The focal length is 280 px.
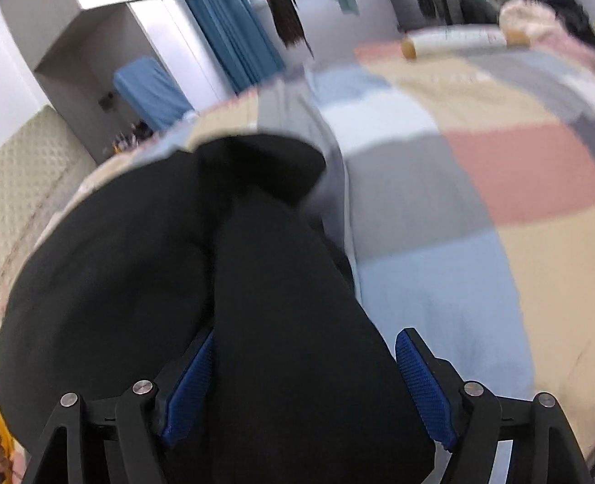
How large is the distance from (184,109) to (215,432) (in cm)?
142.2

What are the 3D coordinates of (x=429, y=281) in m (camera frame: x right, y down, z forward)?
(0.103, 0.030, 0.200)

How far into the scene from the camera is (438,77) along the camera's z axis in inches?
16.92

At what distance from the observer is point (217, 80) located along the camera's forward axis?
64.69 inches

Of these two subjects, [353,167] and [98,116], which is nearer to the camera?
[353,167]

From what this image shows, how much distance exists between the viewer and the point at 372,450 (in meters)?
0.07

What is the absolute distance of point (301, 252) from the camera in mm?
139

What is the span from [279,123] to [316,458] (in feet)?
1.72

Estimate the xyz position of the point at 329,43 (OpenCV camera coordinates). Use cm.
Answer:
(22.7, -149.3, 170.8)

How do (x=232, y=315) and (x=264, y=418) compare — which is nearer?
(x=264, y=418)

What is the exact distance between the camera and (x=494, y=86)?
1.180 ft

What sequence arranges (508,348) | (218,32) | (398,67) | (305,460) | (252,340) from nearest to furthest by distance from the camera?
(305,460)
(252,340)
(508,348)
(398,67)
(218,32)

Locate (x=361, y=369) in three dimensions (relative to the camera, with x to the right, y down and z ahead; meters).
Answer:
(0.023, 0.046, 0.091)

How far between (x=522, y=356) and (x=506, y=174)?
7.83 inches

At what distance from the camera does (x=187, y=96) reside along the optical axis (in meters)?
1.27

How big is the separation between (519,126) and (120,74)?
1.28 metres

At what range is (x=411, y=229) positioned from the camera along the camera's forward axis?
0.24 m

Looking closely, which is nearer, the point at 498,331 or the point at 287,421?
the point at 287,421

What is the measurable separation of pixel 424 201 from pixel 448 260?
73 millimetres

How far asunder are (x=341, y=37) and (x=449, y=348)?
220.8cm

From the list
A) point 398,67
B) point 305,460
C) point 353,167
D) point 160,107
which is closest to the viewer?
point 305,460

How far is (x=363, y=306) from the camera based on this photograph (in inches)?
8.15

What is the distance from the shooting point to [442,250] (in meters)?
0.21
